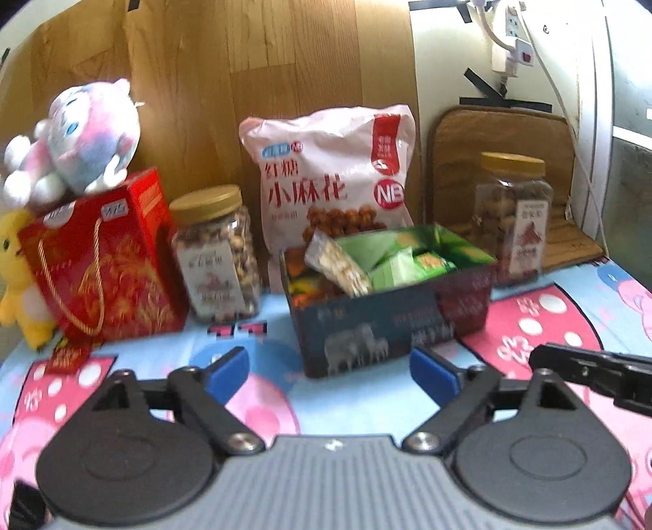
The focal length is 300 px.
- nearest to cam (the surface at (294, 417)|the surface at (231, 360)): surface at (231, 360)
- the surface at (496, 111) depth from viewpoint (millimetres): 384
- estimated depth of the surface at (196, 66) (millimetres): 299
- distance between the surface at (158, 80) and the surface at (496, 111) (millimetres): 511
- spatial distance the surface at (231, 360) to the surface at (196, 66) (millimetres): 390
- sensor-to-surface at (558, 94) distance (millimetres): 281
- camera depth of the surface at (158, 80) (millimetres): 296
